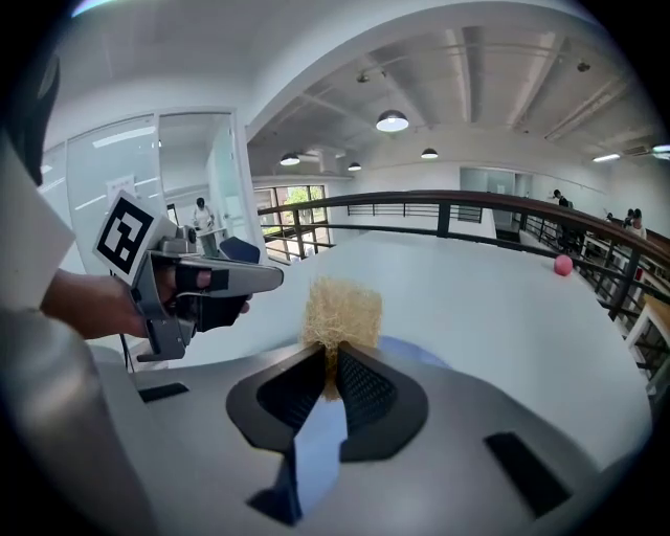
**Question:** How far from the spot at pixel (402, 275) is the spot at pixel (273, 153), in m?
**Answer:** 5.774 m

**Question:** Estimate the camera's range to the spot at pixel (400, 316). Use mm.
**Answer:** 276 mm

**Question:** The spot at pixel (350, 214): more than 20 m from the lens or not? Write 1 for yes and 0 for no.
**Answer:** 0

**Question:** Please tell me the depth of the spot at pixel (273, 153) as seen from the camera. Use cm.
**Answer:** 430.9 cm

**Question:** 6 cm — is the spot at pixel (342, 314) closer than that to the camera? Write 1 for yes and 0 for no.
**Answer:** 0

